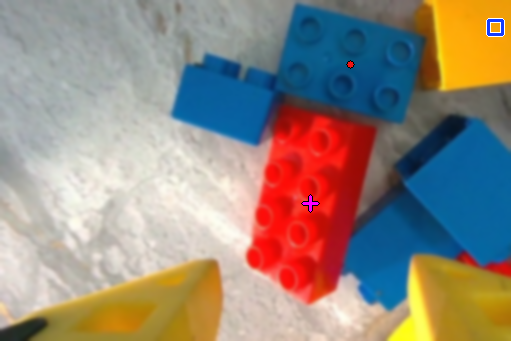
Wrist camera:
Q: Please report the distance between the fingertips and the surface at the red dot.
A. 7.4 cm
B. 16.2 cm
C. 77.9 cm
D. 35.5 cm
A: A
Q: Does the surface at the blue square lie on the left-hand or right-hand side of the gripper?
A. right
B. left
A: A
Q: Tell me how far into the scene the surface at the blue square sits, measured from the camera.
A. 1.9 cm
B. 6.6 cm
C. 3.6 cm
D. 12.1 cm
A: D
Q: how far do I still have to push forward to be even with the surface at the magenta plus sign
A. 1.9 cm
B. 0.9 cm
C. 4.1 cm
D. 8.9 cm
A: C
